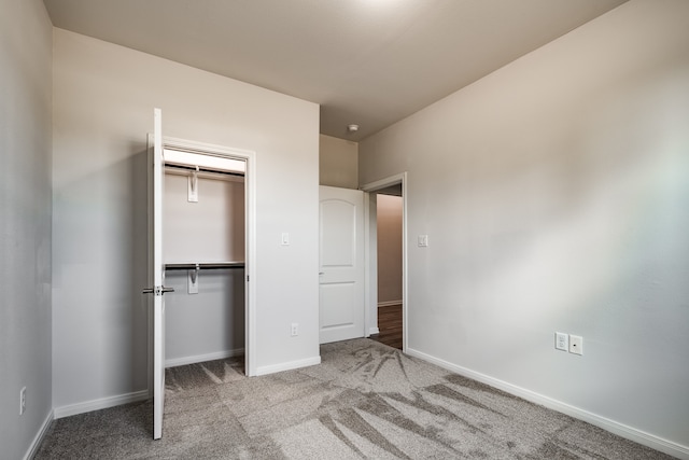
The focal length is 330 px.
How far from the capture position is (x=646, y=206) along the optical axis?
1.94 metres

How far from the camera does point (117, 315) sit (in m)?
2.43

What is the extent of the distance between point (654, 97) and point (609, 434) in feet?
6.62

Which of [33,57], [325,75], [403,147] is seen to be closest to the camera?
[33,57]

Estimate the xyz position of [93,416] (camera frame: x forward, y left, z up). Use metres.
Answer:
(2.25, 1.70, -1.26)

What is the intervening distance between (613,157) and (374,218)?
111 inches

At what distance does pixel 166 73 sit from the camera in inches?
105

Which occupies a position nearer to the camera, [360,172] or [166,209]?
[166,209]

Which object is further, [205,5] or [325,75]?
[325,75]

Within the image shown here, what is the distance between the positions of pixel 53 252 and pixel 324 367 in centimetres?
232

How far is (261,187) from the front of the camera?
3076 mm

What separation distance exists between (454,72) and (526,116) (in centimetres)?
71

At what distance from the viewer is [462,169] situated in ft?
10.2

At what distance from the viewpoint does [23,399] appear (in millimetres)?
1690

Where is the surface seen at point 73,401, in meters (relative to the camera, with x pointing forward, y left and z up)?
(2.28, 1.85, -1.17)

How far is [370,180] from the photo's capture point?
435cm

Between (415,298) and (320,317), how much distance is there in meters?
1.19

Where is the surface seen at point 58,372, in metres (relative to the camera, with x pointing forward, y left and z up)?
(2.25, 1.93, -0.96)

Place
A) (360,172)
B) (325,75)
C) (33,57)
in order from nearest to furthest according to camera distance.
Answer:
(33,57) → (325,75) → (360,172)

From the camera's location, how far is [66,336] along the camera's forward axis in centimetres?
227

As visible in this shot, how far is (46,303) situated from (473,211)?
323 centimetres

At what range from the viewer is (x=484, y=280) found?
9.35 feet

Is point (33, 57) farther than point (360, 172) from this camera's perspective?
No
